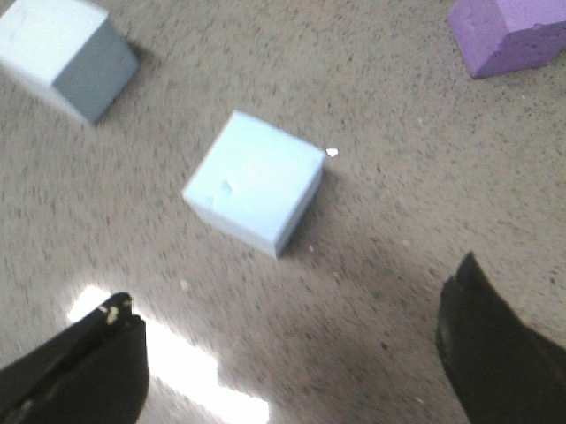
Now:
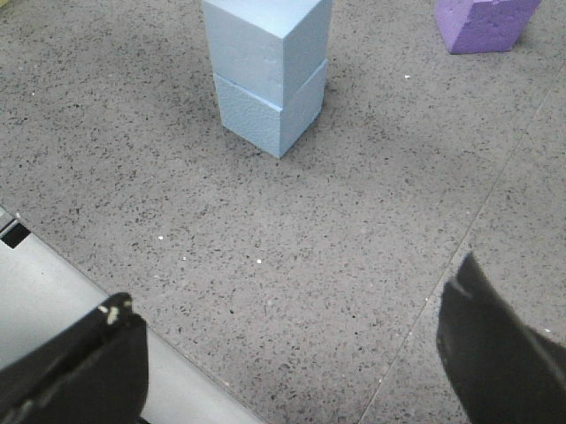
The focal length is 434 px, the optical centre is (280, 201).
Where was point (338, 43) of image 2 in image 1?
[331, 80]
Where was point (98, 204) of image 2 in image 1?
hidden
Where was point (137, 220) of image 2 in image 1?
hidden
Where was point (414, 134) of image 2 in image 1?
[436, 205]
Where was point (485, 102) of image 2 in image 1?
[520, 147]
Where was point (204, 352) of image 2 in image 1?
out of view
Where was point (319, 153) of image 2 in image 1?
[324, 245]
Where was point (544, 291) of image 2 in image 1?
out of view
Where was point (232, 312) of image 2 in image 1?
out of view
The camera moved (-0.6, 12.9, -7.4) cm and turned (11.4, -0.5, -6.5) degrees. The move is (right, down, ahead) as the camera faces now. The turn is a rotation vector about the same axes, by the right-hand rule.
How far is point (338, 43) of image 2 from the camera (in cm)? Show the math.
Same point in image 1: (331, 80)
Lens distortion: small
Without the rotation = (331, 80) rotated by (-11.4, 0.5, 6.5) degrees = (341, 175)
Parallax in y = 175 − 43 = 132 px
Pixels from centre = 175 − 201 = -26 px
Depth = (focal length × move down − pixels from centre × move ahead) / parallax = (434 × 12.9 − (-26) × (-7.4)) / 132 = (5598.6 − 192.4) / 132 = 5406.2 / 132 = 41.0 cm
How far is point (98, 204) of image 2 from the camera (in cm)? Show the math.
Same point in image 1: hidden, so can't triangulate
Depth by eye ≈ 32.7 cm
